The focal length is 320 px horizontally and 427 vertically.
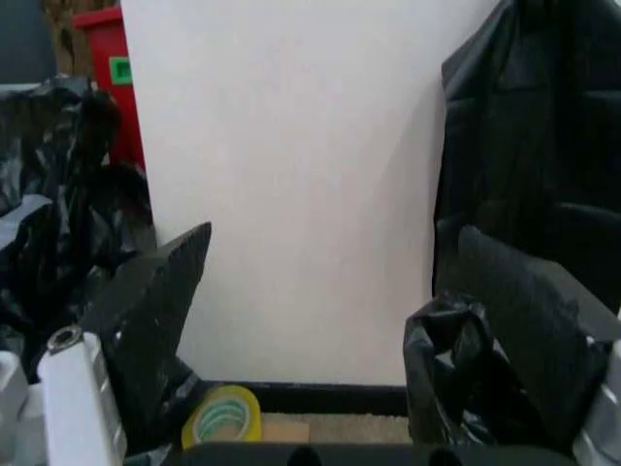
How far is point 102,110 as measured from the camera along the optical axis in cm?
55.3

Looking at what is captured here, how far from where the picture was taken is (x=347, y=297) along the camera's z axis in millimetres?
564

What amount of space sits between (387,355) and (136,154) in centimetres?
58.6

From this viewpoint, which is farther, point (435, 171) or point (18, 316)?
point (435, 171)

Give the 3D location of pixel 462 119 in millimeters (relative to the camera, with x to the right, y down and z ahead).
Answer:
(202, -116, 414)

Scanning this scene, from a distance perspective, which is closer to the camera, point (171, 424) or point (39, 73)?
point (171, 424)

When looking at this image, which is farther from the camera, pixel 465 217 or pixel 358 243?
pixel 358 243

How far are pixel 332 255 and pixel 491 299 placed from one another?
44.4cm

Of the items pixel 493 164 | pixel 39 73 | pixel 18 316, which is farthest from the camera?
pixel 39 73

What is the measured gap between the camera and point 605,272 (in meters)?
0.45

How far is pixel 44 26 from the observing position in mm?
805

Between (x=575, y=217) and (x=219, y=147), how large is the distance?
0.54 meters

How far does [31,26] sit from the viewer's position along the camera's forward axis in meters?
0.81

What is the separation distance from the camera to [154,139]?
51.5 centimetres

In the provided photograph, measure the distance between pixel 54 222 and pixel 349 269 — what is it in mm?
445

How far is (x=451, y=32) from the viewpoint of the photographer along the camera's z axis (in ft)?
1.47

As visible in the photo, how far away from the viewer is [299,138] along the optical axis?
499mm

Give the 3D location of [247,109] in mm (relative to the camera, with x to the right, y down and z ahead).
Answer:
(-96, -150, 493)

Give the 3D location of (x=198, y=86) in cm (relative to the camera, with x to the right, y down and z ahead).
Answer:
(-17.3, -17.6, 49.0)

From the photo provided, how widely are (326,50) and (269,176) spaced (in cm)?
16.9

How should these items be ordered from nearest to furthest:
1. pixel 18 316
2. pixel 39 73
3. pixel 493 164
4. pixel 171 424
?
pixel 18 316
pixel 493 164
pixel 171 424
pixel 39 73

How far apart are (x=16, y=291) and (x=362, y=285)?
47.2cm

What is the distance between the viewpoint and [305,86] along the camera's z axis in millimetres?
479
